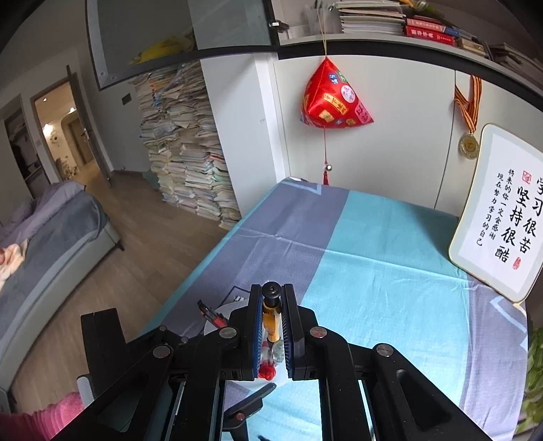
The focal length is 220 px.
Where along the depth axis is pixel (x=114, y=142), counting from the camera? (in meters) Answer in JSON.
=> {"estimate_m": 2.311}
Identify whichever of pixel (x=436, y=147) and pixel (x=130, y=188) lies farther from the camera. Answer in JSON.
=> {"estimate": "pixel (x=130, y=188)"}
How far off is pixel (x=221, y=218) from whoever took this picture? (in meters) Answer in JSON.
=> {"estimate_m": 1.275}
When you look at this picture and think about how far things are from the camera, which would you say is nearer, pixel (x=283, y=233) or pixel (x=441, y=330)? Answer in JSON.
=> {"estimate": "pixel (x=441, y=330)"}
So how far away from us is pixel (x=437, y=293) in this picture? (in meters) Answer in JSON.
=> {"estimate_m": 0.231}
distance from pixel (x=114, y=142) to pixel (x=130, y=188)? (in meters) Answer in JSON.
=> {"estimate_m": 0.941}
what is distance between pixel (x=437, y=293) and pixel (x=221, y=218)
(in meters) Answer in JSON.
=> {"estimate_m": 1.179}
